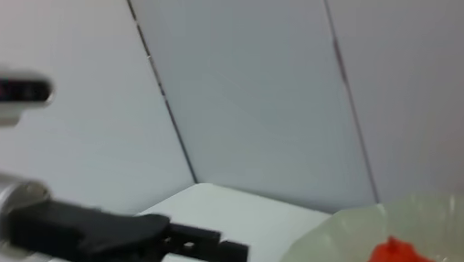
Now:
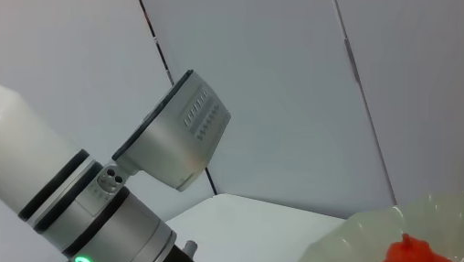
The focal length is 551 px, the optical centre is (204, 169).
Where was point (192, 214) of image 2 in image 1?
[173, 205]
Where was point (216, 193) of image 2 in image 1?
[196, 182]
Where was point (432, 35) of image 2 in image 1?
[422, 34]
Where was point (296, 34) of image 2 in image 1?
[283, 27]
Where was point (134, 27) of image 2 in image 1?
[116, 13]
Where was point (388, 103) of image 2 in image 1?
[375, 101]
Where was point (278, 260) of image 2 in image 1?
[260, 255]
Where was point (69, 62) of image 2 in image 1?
[49, 48]
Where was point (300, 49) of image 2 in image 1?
[287, 42]
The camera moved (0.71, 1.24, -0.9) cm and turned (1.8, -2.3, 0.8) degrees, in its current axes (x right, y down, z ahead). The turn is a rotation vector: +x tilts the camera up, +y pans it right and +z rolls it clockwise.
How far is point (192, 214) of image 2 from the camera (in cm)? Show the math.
Match in image 1: (173, 205)
Lens distortion: small
Corrected for the turn = (173, 205) rotated by (-1.8, 2.3, -0.8) degrees = (196, 223)
Shift in y = 223 − 214 = 9 px, too small to triangulate
Estimated depth ≈ 91.6 cm
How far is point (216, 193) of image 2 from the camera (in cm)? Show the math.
Match in image 1: (196, 182)
Lens distortion: small
Corrected for the turn = (196, 182) rotated by (-1.8, 2.3, -0.8) degrees = (218, 199)
Shift in y = 199 − 193 = 6 px, too small to triangulate
Estimated depth ≈ 99.3 cm
